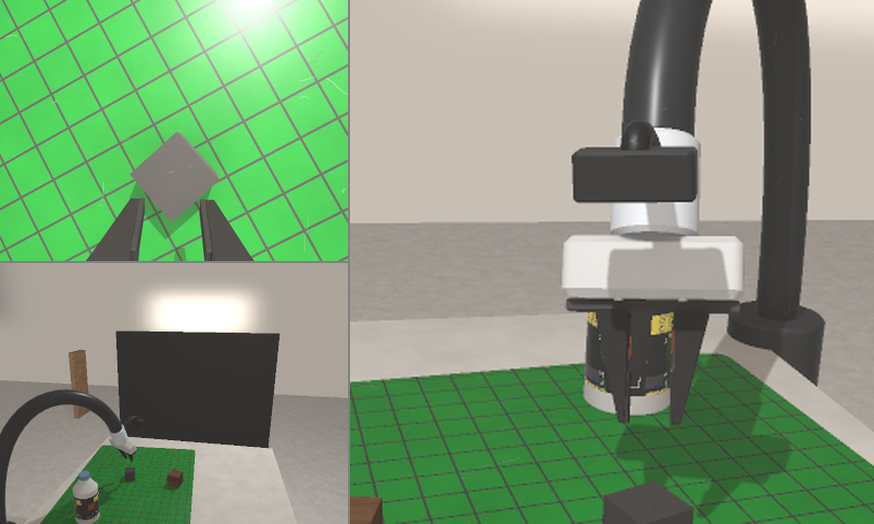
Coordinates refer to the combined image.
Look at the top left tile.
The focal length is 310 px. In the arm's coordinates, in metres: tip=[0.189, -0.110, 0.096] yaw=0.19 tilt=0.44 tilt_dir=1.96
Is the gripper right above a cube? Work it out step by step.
Cube: pixel (175, 176)
Where the gripper would land: (179, 187)
Error right in the picture ≈ -0.003 m
Error up in the picture ≈ 0.006 m
Picture right, in the arm's axes = (cos(yaw), sin(yaw)) = (cos(0.19), sin(0.19)) = (0.982, 0.189)
Picture up, in the arm's axes = (-sin(yaw), cos(yaw)) = (-0.189, 0.982)
Move = error right × picture right + error up × picture up = -0.003 × (0.982, 0.189) + 0.006 × (-0.189, 0.982) = (-0.004, 0.005) m
Target = tip + move = (0.189, -0.110) + (-0.004, 0.005) = (0.185, -0.105) m
Distance to move = √((-0.004)² + 0.005²) = 0.006 m
Lined up (within 0.02 m)? 0.006 < 0.02, so yes
